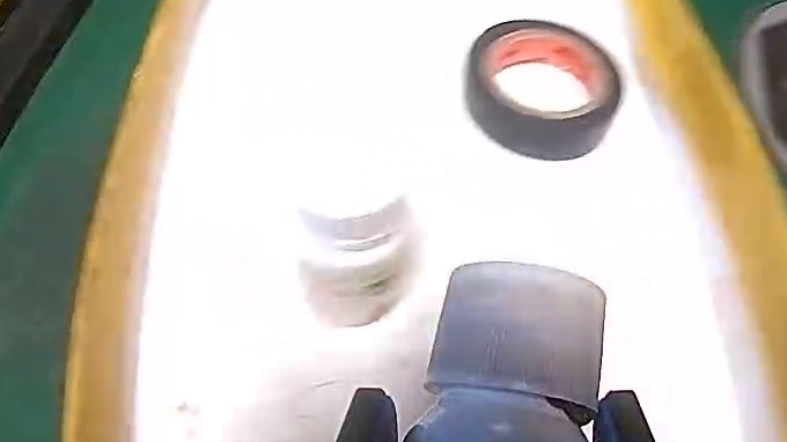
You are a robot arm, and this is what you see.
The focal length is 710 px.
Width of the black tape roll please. 2.2 inches
